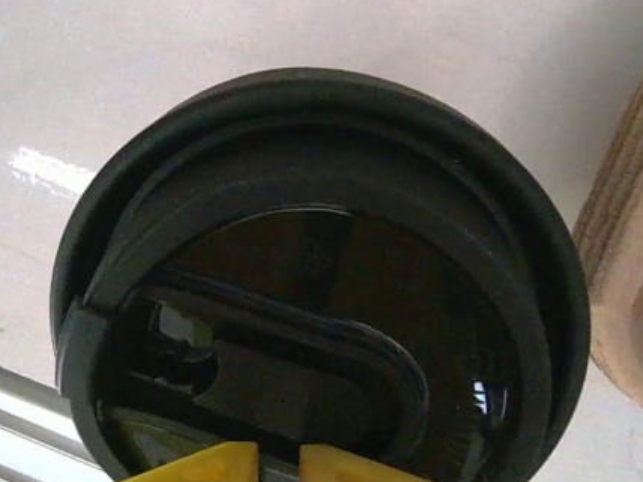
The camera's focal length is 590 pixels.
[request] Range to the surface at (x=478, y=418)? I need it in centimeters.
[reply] Estimated at 8.8 centimeters.
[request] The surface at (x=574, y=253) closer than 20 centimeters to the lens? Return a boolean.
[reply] True
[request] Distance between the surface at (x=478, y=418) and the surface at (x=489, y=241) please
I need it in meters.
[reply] I get 0.028 meters.
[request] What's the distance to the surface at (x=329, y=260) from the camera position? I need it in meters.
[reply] The camera is 0.080 meters from the surface at (x=329, y=260).
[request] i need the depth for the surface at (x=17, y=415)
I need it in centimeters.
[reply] Around 23.9 centimeters.
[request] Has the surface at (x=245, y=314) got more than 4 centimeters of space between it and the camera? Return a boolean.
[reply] True
